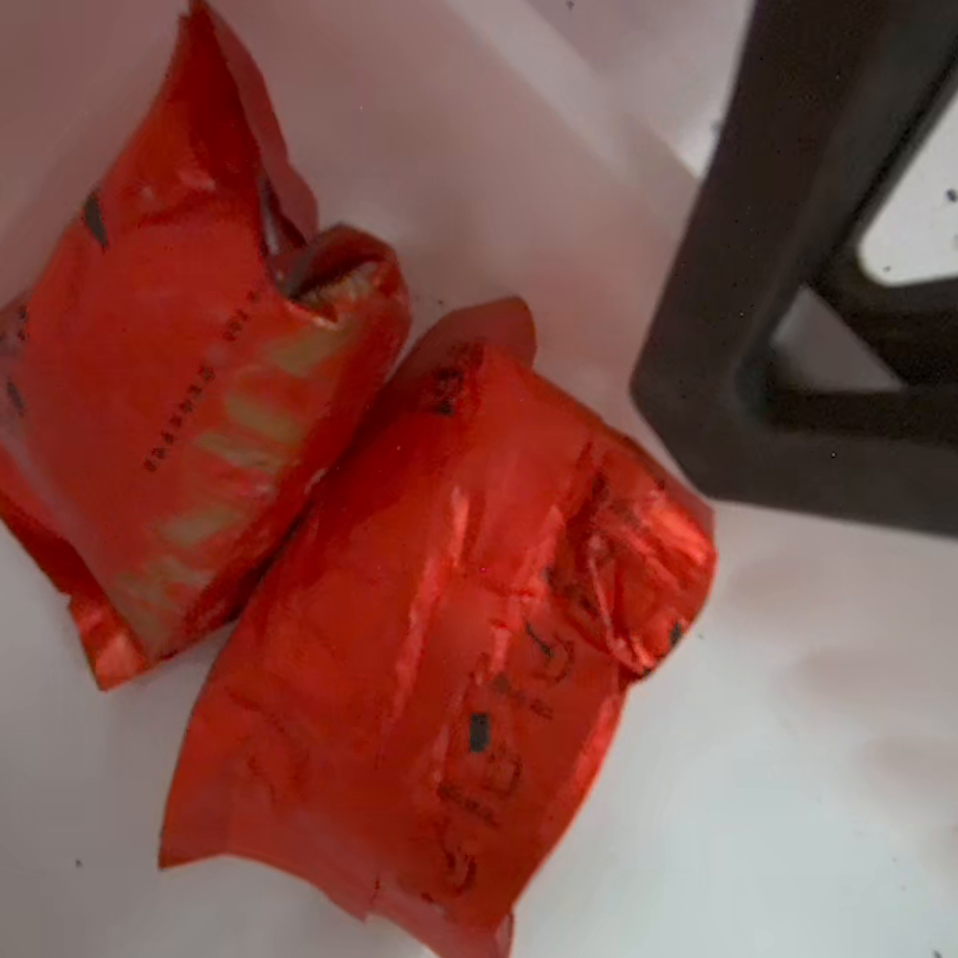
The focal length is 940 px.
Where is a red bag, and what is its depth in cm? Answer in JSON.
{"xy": [492, 571], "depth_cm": 10.9}
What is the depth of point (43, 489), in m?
0.127
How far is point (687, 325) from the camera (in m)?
0.081
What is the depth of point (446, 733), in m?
0.108
